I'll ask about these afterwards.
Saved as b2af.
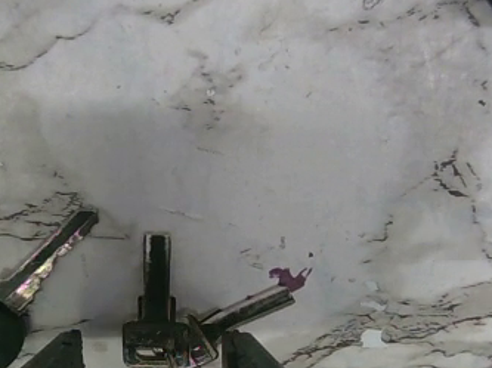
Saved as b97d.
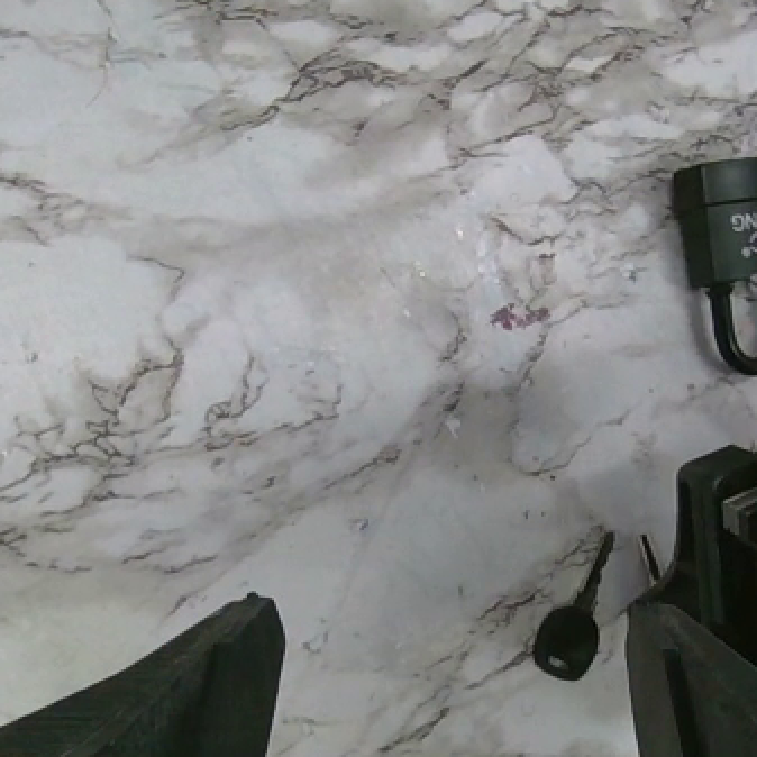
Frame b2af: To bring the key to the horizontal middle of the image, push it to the right.
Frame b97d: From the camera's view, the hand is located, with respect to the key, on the left.
